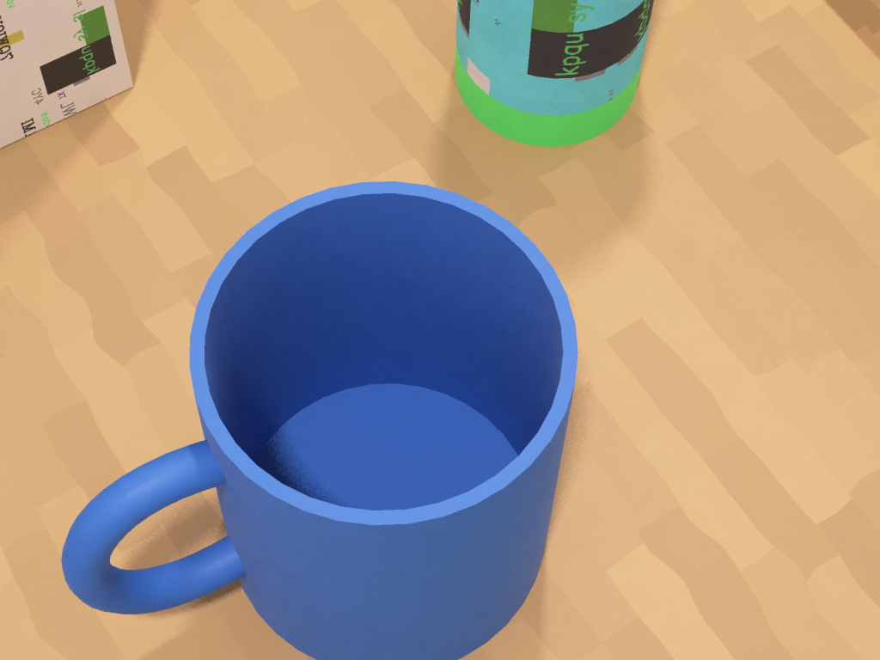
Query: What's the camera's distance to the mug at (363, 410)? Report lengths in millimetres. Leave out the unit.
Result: 454
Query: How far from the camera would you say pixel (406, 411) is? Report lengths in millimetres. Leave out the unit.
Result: 454
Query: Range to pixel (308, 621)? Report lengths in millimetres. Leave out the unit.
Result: 404
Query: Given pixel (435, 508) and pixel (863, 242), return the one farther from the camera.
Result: pixel (863, 242)
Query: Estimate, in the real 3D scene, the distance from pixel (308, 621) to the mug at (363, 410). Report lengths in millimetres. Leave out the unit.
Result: 68
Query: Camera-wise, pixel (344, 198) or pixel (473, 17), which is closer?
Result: pixel (344, 198)
